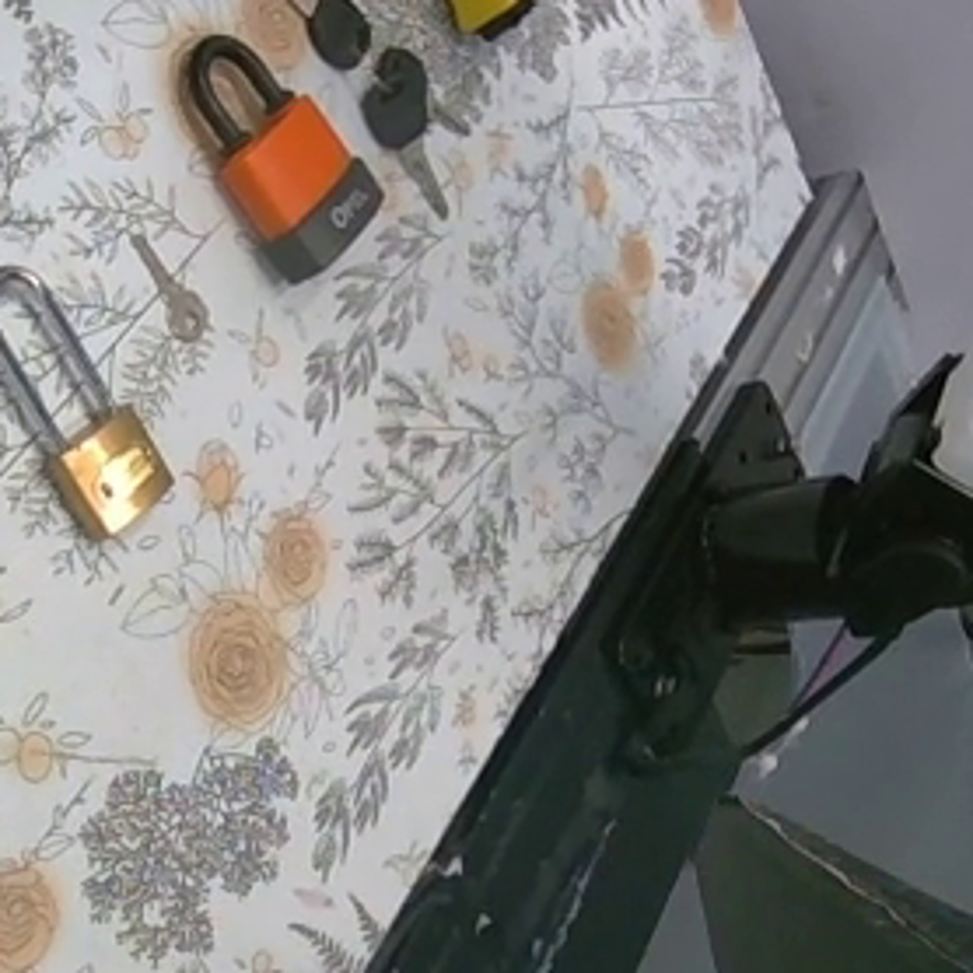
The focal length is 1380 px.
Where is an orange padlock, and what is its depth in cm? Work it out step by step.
Position in the image: (292, 176)
Edges: (189, 54), (344, 248)
Span in the image = sqrt((344 - 189)**2 + (248 - 54)**2) = 248 px
Physical span ~ 7.2 cm
Distance = focal length * physical span / span in the image = 1380 * 7.2 / 248 = 40.1 cm
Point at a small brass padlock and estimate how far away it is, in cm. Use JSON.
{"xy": [106, 467], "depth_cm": 36.7}
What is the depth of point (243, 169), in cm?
40.7
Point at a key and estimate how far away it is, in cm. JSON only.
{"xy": [183, 309], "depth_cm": 40.4}
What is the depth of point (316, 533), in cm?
44.1
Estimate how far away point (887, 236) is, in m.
0.79
